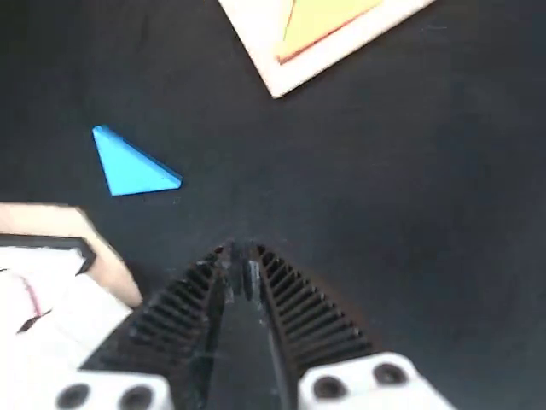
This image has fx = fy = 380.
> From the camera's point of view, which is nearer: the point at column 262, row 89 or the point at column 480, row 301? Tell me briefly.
The point at column 262, row 89 is the nearer one.
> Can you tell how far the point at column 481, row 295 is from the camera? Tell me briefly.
9.1in or so.
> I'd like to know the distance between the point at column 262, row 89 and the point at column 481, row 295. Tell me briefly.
They're about 6.9in apart.
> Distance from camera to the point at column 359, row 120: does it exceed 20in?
No
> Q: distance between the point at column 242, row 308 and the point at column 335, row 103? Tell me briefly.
Around 4.9in, point to point.
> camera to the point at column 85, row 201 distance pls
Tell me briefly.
Roughly 7.8in.
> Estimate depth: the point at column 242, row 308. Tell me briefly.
It's about 8.8in away.
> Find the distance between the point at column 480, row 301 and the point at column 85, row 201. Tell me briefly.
Roughly 9.1in in a straight line.
